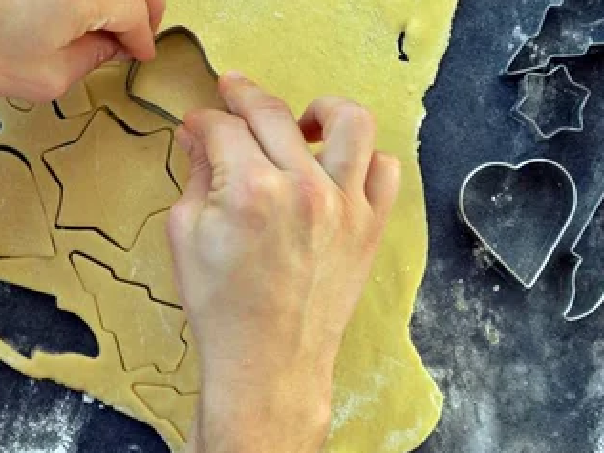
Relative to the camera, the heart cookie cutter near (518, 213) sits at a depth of 0.683 m.
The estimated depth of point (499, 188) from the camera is 0.684 m.
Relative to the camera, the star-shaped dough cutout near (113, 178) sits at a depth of 0.668 m.
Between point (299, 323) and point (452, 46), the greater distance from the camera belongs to point (452, 46).
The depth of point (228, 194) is 0.575 m.
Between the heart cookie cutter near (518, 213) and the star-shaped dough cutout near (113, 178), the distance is 0.182 m.
